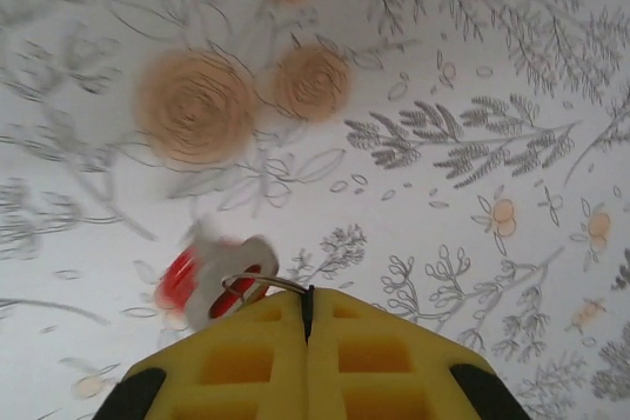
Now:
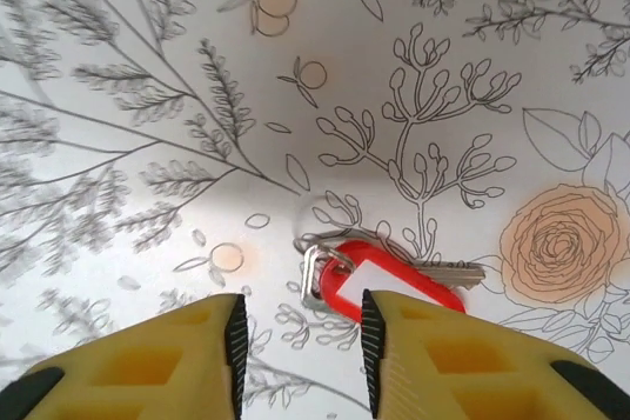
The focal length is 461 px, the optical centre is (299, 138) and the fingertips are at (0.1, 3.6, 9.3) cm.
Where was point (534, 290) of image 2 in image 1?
[190, 154]
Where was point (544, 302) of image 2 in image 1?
[206, 164]
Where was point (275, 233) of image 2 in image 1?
out of view
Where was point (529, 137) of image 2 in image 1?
[119, 18]
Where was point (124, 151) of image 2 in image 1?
out of view
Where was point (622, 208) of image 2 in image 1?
[235, 62]
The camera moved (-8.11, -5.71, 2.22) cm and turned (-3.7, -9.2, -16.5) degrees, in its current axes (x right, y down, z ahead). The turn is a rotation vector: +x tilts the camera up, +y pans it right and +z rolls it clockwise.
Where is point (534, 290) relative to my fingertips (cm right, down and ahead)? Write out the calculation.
Match in image 1: (190, 154)
Lens distortion: small
With the camera's turn undone = (190, 154) rotated by (3.7, 9.2, 16.5) degrees = (269, 104)
Parallax in x = 269 - 534 = -265 px
Pixels from centre = 269 - 299 = -30 px
Depth = (focal length * move right - pixels from centre * move ahead) / parallax = (461 * (-8.11) - (-30) * 2.22) / (-265) = (-3738.71 - (-66.6)) / (-265) = -3672.11 / (-265) = 13.9 cm
Right of the camera = (x - centre x) * depth / focal length = (534 - 299) * 13.9 / 461 = 7.1 cm
Down from the camera = (y - centre y) * depth / focal length = (290 - 138) * 13.9 / 461 = 4.6 cm
Offset = (right, down, depth) - fingertips = (7.1, 4.6, 13.9) - (0.1, 3.6, 9.3) = (7.0, 1.0, 4.6) cm
Between the fingers? no
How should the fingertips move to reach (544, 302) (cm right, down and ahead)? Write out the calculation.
Match in image 1: (206, 164)
Lens distortion: small
With the camera's turn undone = (206, 164) rotated by (3.7, 9.2, 16.5) degrees = (281, 118)
Parallax in x = 281 - 544 = -263 px
Pixels from centre = 281 - 299 = -18 px
Depth = (focal length * move right - pixels from centre * move ahead) / parallax = (461 * (-8.11) - (-18) * 2.22) / (-263) = (-3738.71 - (-39.96)) / (-263) = -3698.75 / (-263) = 14.1 cm
Right of the camera = (x - centre x) * depth / focal length = (544 - 299) * 14.1 / 461 = 7.5 cm
Down from the camera = (y - centre y) * depth / focal length = (302 - 138) * 14.1 / 461 = 5.0 cm
Offset = (right, down, depth) - fingertips = (7.5, 5.0, 14.1) - (0.1, 3.6, 9.3) = (7.4, 1.4, 4.8) cm
Between the fingers? no
